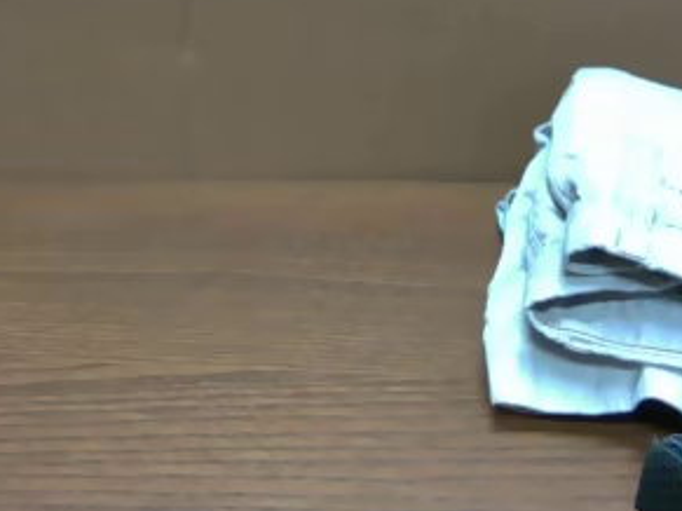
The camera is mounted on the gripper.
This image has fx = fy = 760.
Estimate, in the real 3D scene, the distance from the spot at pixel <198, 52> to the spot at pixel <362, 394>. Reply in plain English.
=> Straight-line distance, the spot at pixel <198, 52> to the spot at pixel <362, 394>: 314 mm.
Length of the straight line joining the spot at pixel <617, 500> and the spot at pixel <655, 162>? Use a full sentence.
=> The straight-line distance between the spot at pixel <617, 500> and the spot at pixel <655, 162> is 183 mm.
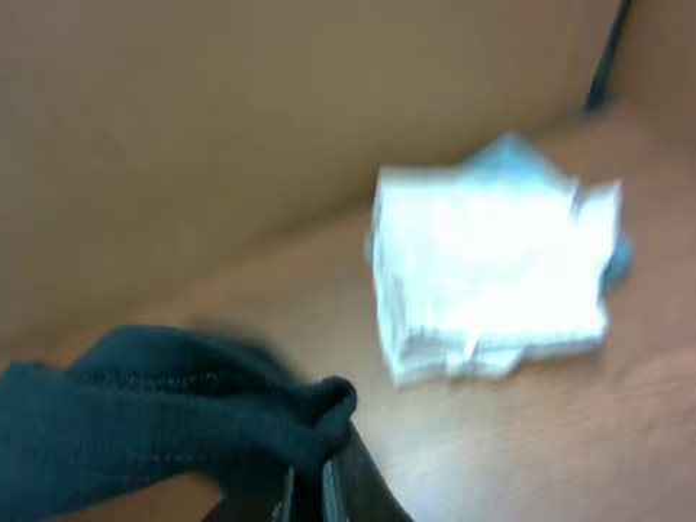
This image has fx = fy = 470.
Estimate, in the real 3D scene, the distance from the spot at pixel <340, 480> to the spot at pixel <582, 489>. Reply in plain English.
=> Straight-line distance, the spot at pixel <340, 480> to the spot at pixel <582, 489>: 551 mm.
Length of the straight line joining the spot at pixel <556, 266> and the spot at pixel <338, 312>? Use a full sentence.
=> The straight-line distance between the spot at pixel <556, 266> and the spot at pixel <338, 312> is 292 mm.
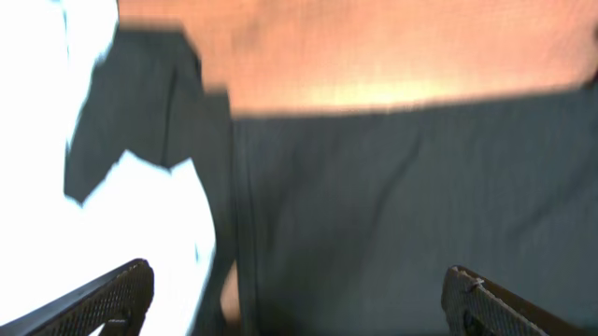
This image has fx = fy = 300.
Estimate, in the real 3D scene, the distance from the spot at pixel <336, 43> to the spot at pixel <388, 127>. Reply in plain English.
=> Straight-line distance, the spot at pixel <336, 43> to the spot at pixel <388, 127>: 115 mm.
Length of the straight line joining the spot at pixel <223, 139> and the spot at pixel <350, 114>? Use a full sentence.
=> The straight-line distance between the spot at pixel <223, 139> and the spot at pixel <350, 114> is 144 mm.
